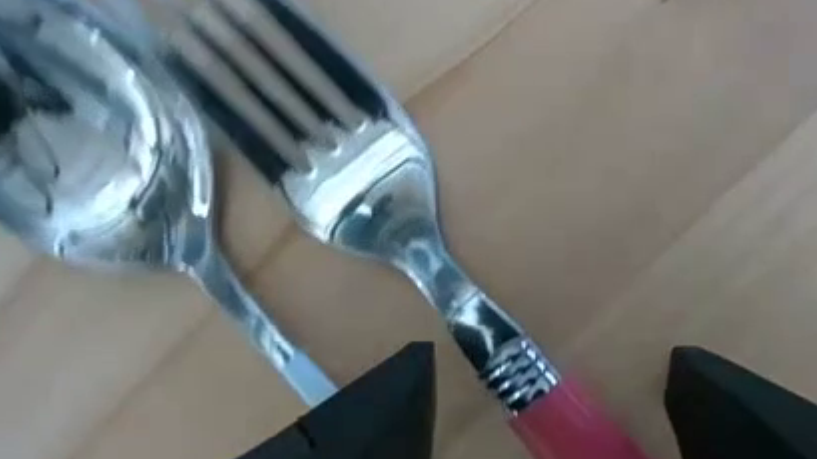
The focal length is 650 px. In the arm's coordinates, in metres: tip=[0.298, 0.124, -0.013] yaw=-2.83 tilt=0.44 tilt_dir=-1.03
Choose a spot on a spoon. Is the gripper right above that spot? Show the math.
Spoon: pixel (20, 102)
Where the gripper would land: (535, 371)
Error right in the picture ≈ -0.085 m
Error up in the picture ≈ 0.045 m
Picture right, in the arm's axes = (cos(yaw), sin(yaw)) = (cos(-2.83), sin(-2.83)) = (-0.952, -0.307)
Picture up, in the arm's axes = (-sin(yaw), cos(yaw)) = (0.307, -0.952)
Move = error right × picture right + error up × picture up = -0.085 × (-0.952, -0.307) + 0.045 × (0.307, -0.952) = (0.095, -0.017) m
Goal = tip + move = (0.298, 0.124) + (0.095, -0.017) = (0.393, 0.107) m
Length of the move = √(0.095² + (-0.017)²) = 0.097 m
Lined up (within 0.02 m)? 0.097 ≥ 0.02, so no
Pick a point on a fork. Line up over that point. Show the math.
Fork: pixel (340, 176)
Where the gripper would land: (535, 371)
Error right in the picture ≈ -0.032 m
Error up in the picture ≈ 0.032 m
Picture right, in the arm's axes = (cos(yaw), sin(yaw)) = (cos(-2.83), sin(-2.83)) = (-0.952, -0.307)
Picture up, in the arm's axes = (-sin(yaw), cos(yaw)) = (0.307, -0.952)
Move = error right × picture right + error up × picture up = -0.032 × (-0.952, -0.307) + 0.032 × (0.307, -0.952) = (0.040, -0.021) m
Goal = tip + move = (0.298, 0.124) + (0.040, -0.021) = (0.338, 0.103) m
Length of the move = √(0.040² + (-0.021)²) = 0.045 m
Lined up before the move (within 0.02 m)? 0.045 ≥ 0.02, so no
